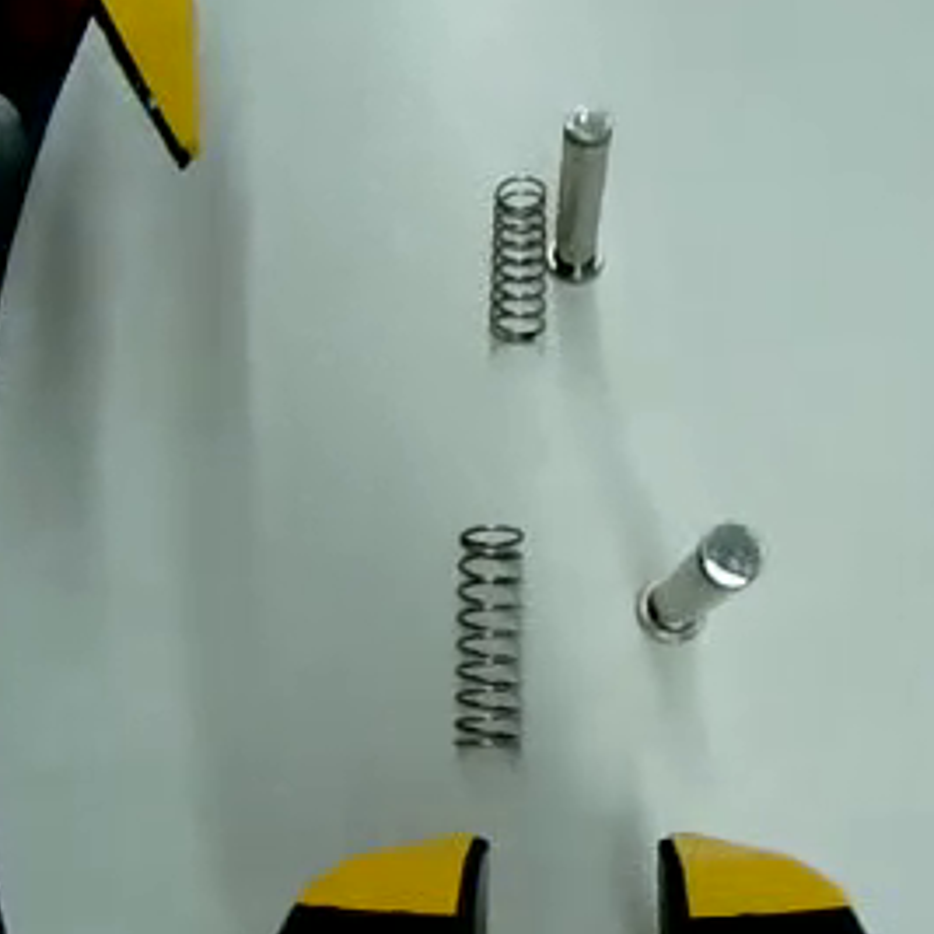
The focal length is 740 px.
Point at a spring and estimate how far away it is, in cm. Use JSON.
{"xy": [487, 575], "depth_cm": 18.1}
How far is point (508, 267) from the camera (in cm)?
20.8
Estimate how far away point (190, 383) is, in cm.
19.2
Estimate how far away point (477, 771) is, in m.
0.17
